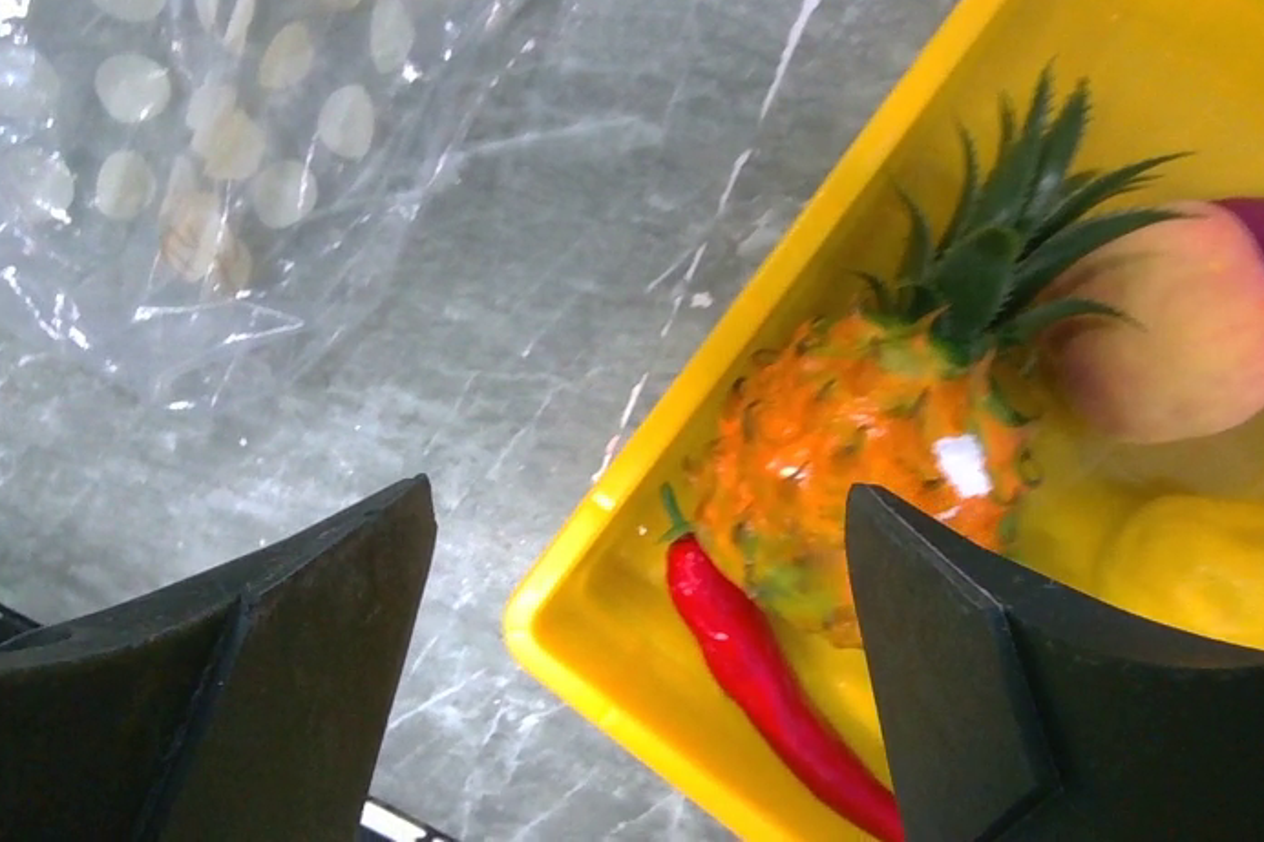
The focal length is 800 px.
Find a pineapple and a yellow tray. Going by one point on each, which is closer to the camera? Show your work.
Pineapple: at (879, 404), depth ≈ 22.5 cm
Yellow tray: at (1255, 64), depth ≈ 30.0 cm
Comparison: 22.5 < 30.0
Closer to the camera: pineapple
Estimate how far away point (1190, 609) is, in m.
0.25
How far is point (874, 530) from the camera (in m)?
0.13
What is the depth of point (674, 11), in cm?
32.2
